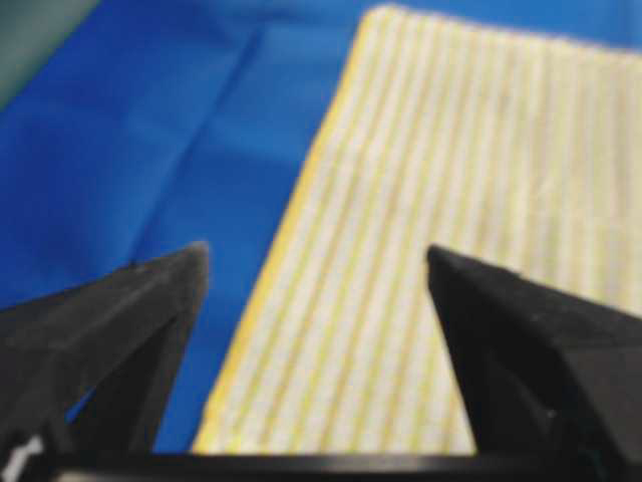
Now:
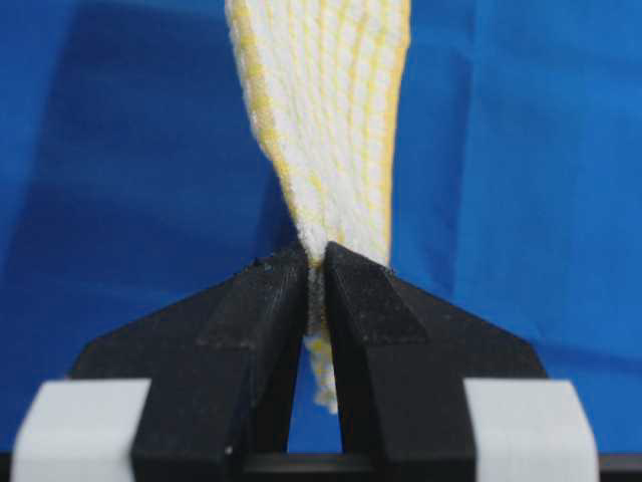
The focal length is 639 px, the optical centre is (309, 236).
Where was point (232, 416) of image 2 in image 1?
on the gripper
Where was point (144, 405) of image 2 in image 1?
on the gripper
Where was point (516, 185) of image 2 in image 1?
out of view
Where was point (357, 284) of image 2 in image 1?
on the gripper
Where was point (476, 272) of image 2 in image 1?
out of view
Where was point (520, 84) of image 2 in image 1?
out of view
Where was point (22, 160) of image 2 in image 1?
[217, 290]
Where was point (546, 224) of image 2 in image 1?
out of view
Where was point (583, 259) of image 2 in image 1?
out of view
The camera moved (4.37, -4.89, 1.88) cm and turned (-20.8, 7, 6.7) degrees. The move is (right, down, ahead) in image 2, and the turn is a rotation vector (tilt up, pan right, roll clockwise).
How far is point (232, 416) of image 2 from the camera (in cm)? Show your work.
Same point in image 1: it moves with the camera, so can't triangulate
Estimated depth ≈ 7.7 cm
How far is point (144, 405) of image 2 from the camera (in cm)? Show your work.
Same point in image 1: it moves with the camera, so can't triangulate
Estimated depth ≈ 7.4 cm
